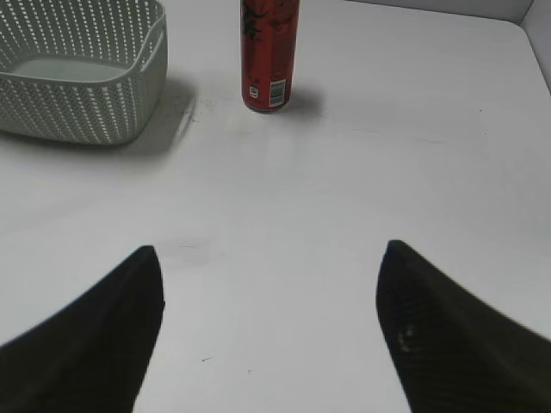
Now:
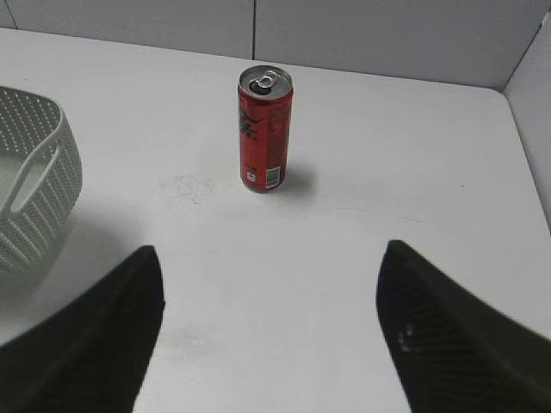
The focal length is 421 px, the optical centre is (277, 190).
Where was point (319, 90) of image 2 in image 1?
[326, 20]
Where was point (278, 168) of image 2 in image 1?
[283, 81]
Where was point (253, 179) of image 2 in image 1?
[256, 95]
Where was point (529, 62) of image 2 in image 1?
out of view
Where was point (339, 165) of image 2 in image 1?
[348, 89]
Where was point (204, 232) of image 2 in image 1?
[202, 148]
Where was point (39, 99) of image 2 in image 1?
out of view
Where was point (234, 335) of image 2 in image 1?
[235, 246]
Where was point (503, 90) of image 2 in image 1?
[520, 23]
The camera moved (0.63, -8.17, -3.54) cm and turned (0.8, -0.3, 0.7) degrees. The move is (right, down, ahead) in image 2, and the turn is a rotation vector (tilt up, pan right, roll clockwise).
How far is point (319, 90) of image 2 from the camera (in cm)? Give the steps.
Match in image 1: (326, 20)
Lens distortion: small
With the camera's turn undone = (326, 20) rotated by (-0.8, 0.3, -0.7) degrees = (326, 26)
Disparity in y = 26 − 90 = -64 px
Pixels from centre = 26 − 190 = -164 px
Depth = (focal length × move down − pixels from centre × move ahead) / disparity = (421 × (-8.17) − (-164) × (-3.54)) / (-64) = (-3439.57 − 580.56) / (-64) = -4020.13 / (-64) = 62.8 cm
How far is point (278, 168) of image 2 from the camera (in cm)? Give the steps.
Match in image 1: (283, 81)
Lens distortion: small
With the camera's turn undone = (283, 81) rotated by (-0.8, 0.3, -0.7) degrees = (284, 87)
Disparity in y = 87 − 168 = -81 px
Pixels from centre = 87 − 190 = -103 px
Depth = (focal length × move down − pixels from centre × move ahead) / disparity = (421 × (-8.17) − (-103) × (-3.54)) / (-81) = (-3439.57 − 364.62) / (-81) = -3804.19 / (-81) = 47.0 cm
